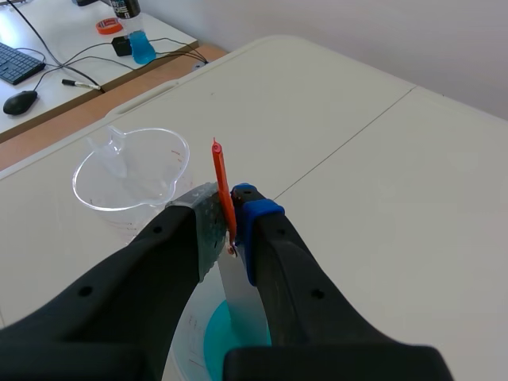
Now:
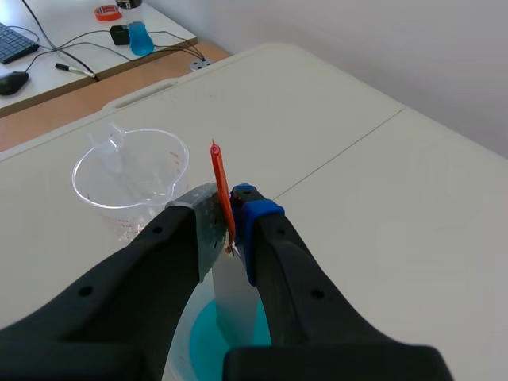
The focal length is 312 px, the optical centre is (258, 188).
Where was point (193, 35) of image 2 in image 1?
[193, 39]
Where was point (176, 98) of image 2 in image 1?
[178, 99]
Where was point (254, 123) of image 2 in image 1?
[258, 116]
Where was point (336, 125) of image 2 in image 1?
[342, 111]
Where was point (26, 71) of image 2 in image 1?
[35, 90]
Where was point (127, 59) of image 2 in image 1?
[130, 69]
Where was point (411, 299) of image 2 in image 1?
[437, 285]
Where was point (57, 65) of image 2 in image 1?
[64, 81]
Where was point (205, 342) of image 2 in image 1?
[219, 343]
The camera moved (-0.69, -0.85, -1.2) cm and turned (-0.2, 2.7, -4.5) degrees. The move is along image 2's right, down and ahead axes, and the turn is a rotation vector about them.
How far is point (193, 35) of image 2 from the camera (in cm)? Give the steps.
In image 1: (193, 39)
Lens distortion: small
Without the rotation = (193, 39) rotated by (0.2, -2.7, 4.5) degrees = (190, 31)
Parallax in y = 31 − 35 = -4 px, too small to triangulate
Estimated depth ≈ 100.7 cm
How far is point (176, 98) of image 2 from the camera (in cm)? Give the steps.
In image 1: (178, 99)
Lens distortion: small
Without the rotation = (178, 99) rotated by (0.2, -2.7, 4.5) degrees = (169, 90)
Parallax in y = 90 − 98 = -8 px, too small to triangulate
Estimated depth ≈ 45.6 cm
